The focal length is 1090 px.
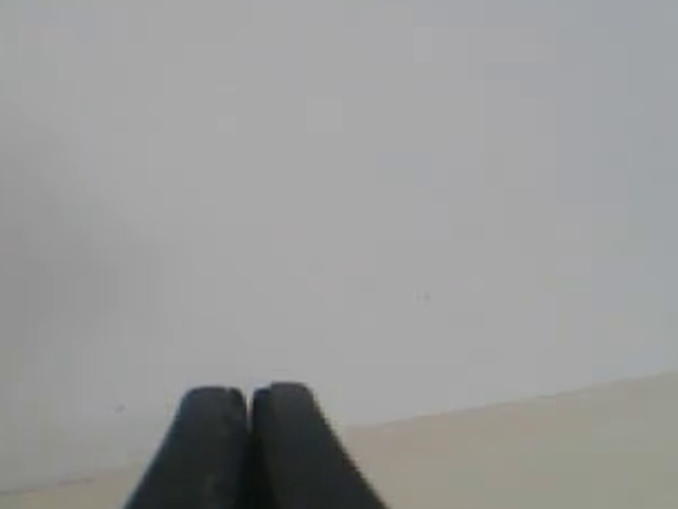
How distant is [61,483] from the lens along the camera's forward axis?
2.348 feet

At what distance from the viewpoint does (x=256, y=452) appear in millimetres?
101

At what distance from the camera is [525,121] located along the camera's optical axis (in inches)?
25.19

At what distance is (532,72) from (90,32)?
0.25m

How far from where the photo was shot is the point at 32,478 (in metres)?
0.71

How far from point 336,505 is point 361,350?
602 millimetres

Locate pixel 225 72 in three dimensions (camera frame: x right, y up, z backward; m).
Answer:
(-0.064, 0.104, -0.617)

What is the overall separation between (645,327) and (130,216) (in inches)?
12.58

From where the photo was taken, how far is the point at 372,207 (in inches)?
25.77

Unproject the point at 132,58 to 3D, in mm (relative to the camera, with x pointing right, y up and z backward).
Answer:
(-117, 111, -610)

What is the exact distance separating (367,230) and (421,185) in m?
0.04

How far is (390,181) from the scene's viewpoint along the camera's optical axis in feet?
2.13

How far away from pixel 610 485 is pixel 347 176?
0.714ft

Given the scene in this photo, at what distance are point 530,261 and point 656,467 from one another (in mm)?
133

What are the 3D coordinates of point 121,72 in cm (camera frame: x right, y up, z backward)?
(-12.4, 10.4, -61.3)

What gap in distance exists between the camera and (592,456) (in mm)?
642

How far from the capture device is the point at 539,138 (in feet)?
2.12

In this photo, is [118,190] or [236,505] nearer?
[236,505]

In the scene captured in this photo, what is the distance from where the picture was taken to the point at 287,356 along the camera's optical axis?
2.262 feet

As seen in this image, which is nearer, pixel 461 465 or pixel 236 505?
pixel 236 505

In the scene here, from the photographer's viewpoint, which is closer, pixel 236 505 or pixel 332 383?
pixel 236 505
